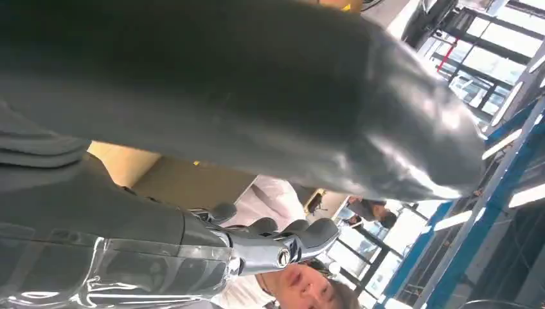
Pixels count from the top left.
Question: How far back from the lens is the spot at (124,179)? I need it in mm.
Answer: Roughly 582 millimeters

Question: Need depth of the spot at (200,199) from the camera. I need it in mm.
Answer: Roughly 525 millimeters

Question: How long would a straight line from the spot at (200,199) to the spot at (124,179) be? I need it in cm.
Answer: Roughly 18.8 centimeters

